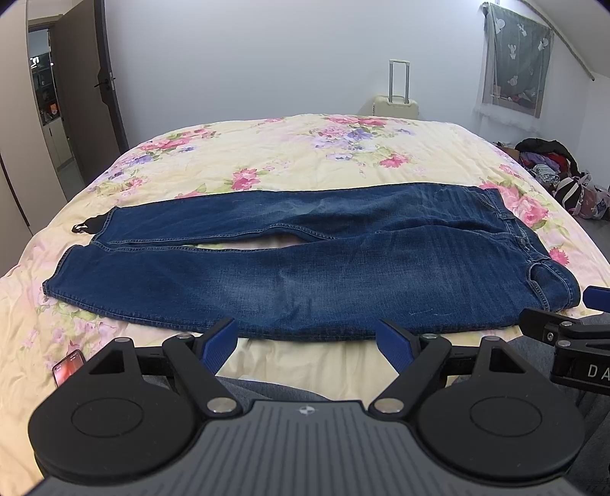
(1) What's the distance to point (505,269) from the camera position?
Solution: 41.9 centimeters
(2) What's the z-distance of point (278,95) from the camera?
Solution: 209.1 centimeters
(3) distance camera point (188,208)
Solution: 63.3 centimeters
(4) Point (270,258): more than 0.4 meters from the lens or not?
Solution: yes
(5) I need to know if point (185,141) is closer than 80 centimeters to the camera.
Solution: no
